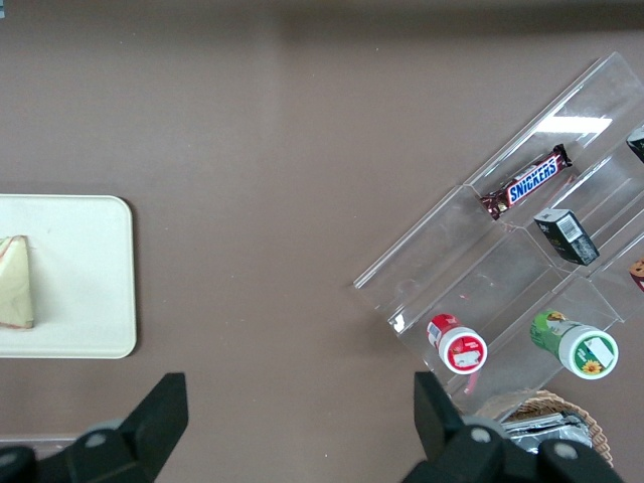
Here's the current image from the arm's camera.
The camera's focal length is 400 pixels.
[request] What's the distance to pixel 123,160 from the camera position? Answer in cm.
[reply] 60.5cm
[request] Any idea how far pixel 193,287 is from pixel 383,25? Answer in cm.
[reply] 48.6cm
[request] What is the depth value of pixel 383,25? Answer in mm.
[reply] 587mm
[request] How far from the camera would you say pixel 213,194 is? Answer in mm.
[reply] 608mm
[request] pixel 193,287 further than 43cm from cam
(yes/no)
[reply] yes
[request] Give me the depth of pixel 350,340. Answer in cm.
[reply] 62.6cm
